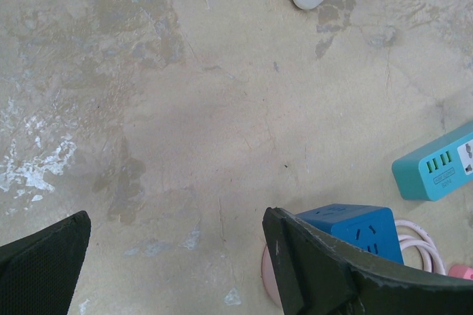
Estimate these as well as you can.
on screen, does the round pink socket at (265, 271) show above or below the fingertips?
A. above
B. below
B

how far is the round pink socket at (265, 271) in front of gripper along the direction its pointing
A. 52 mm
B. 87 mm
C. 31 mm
C

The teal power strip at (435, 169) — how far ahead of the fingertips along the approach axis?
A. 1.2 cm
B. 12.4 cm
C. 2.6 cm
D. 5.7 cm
B

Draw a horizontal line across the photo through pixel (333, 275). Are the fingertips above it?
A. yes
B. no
A

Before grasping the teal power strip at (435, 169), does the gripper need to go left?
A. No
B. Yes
A

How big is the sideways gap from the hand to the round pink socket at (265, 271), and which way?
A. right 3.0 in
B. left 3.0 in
A

